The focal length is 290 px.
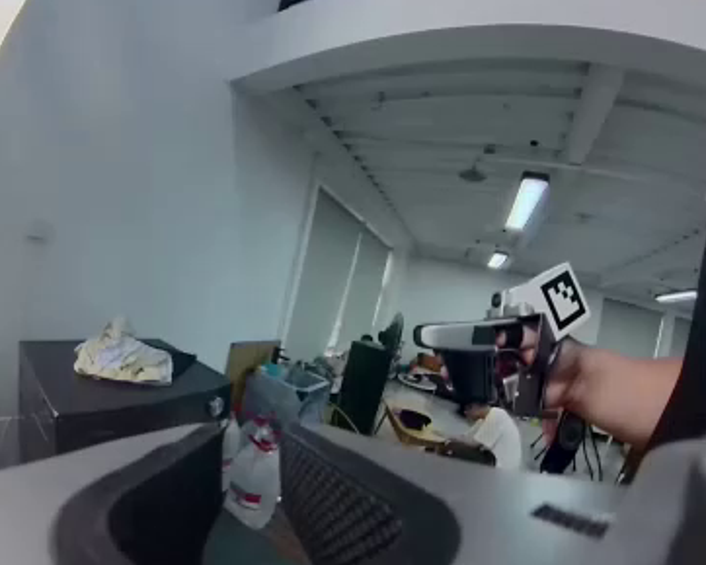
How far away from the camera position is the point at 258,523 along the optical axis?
1.236 meters

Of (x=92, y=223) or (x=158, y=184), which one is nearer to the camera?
(x=92, y=223)

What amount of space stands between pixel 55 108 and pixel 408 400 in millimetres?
4825

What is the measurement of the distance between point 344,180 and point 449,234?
288.1 cm

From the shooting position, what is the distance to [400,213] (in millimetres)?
4861

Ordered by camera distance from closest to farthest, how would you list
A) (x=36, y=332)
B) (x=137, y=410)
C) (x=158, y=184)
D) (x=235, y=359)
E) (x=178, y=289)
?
1. (x=137, y=410)
2. (x=36, y=332)
3. (x=158, y=184)
4. (x=178, y=289)
5. (x=235, y=359)

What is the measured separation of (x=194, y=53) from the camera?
121.6 centimetres

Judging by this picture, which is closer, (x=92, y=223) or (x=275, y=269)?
(x=92, y=223)

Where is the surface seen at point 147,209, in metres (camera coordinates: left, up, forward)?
(0.977, 0.375, 1.162)

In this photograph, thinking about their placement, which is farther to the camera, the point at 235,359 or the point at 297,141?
the point at 297,141

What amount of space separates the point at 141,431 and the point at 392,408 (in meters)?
2.870

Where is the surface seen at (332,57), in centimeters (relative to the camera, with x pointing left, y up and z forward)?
(2.9, 117.3, 134.7)

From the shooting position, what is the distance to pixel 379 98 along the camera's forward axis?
2.047 meters

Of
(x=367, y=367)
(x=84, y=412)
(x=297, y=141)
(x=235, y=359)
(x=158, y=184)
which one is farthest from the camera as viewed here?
(x=367, y=367)

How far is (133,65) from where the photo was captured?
36.24 inches

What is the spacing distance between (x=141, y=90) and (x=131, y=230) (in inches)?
27.99

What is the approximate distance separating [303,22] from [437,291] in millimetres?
5502

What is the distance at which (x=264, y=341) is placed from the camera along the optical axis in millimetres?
2299

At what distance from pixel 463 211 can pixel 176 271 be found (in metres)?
3.818

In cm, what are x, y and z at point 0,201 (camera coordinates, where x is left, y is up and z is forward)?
(122.7, 32.0, 53.4)

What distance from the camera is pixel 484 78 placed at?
1.639m

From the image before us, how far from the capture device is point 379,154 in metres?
3.043

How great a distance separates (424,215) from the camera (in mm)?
4695
